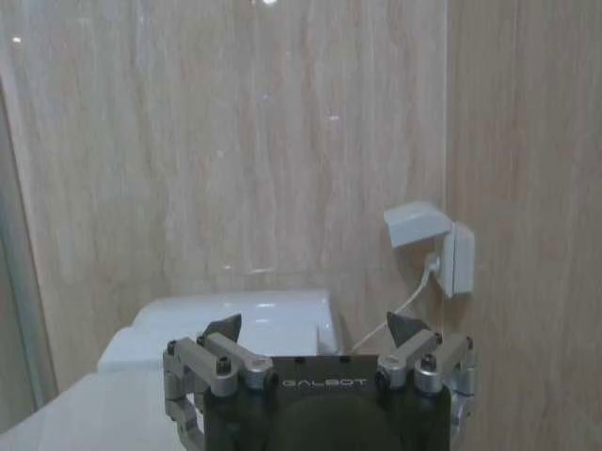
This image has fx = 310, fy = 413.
<question>Find the distance between the back wall near [273, 169] and the camera.
A: 28.0 inches B: 89.3 inches C: 50.0 inches D: 159.6 inches</question>
<answer>A</answer>
<question>What distance separates the spot at [535, 32] from the camera?
A: 27.8 inches B: 15.3 inches C: 50.6 inches</question>
<answer>B</answer>
<question>Distance, the spot at [140, 322] to the back wall near [273, 169]?
A: 22.6 inches B: 14.5 inches C: 9.3 inches</question>
<answer>B</answer>
